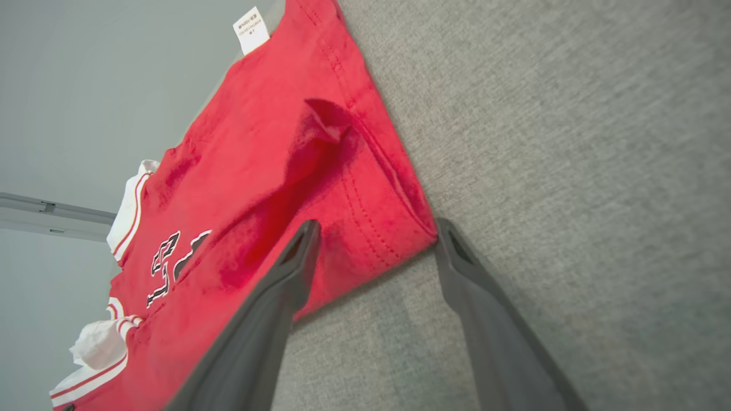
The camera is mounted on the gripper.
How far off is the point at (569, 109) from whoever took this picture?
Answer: 3.2 inches
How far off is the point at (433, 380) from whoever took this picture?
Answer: 3.6 inches
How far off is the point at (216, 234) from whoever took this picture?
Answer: 5.8 inches
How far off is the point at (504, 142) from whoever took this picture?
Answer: 3.6 inches
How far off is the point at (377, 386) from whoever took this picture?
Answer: 4.0 inches
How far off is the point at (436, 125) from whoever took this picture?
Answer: 4.2 inches
